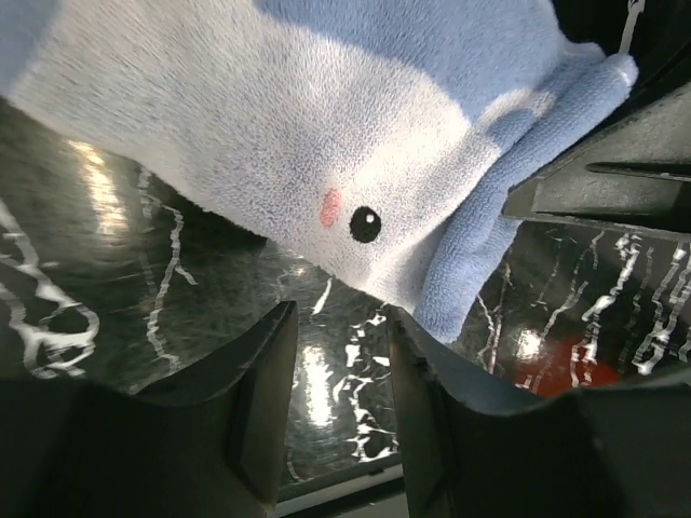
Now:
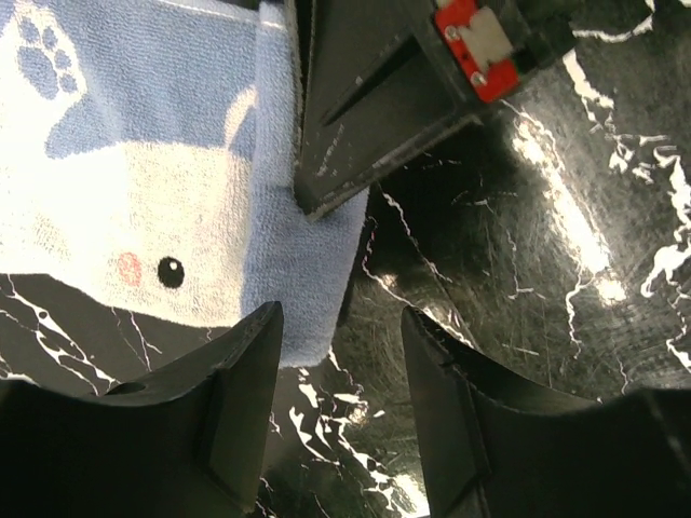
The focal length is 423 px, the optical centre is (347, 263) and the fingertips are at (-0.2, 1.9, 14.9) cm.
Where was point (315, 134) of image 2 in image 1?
[576, 169]
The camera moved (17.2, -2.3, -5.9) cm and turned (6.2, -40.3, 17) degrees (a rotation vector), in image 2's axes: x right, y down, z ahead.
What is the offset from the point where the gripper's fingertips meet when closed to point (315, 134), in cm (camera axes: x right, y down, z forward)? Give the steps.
Same point in image 1: (576, 169)
Lens distortion: small
Corrected for the turn = (576, 169) rotated by (-6.2, 40.3, -17) degrees = (1244, -79)
Shift in x = 1244 - 315 = 929 px
Pixels from centre = 1244 - 347 = 897 px
Depth = (focal length * move right - pixels from centre * move ahead) / shift = (423 * 17.2 - 897 * (-5.9)) / 929 = (7275.6 - (-5292.3)) / 929 = 12567.9 / 929 = 13.5 cm
Right of the camera = (x - centre x) * depth / focal length = (315 - 347) * 13.5 / 423 = -1.0 cm
Down from the camera = (y - centre y) * depth / focal length = (134 - 263) * 13.5 / 423 = -4.1 cm
From the fingertips = (right, down, depth) - fingertips = (-1.0, -4.1, 13.5) - (-0.2, 1.9, 14.9) = (-0.8, -6.0, -1.4) cm
Would closing now pinch that exact spot? no
